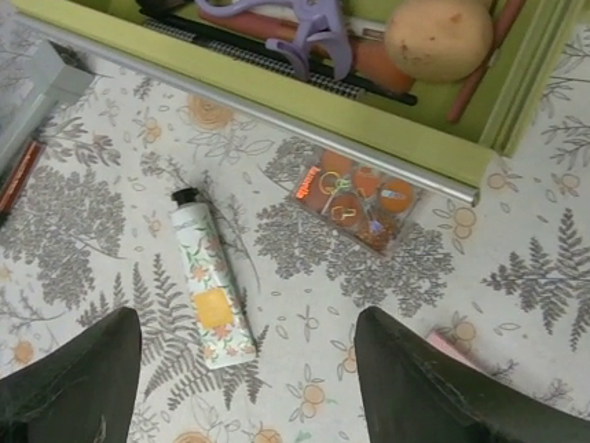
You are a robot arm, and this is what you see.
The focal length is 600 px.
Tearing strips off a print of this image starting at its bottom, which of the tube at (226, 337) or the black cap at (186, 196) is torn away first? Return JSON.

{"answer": "the tube"}

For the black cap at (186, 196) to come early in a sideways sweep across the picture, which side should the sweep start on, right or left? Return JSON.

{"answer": "left"}

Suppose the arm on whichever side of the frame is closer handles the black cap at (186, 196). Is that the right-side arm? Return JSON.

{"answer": "no"}

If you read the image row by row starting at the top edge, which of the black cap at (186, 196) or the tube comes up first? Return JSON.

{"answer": "the black cap"}

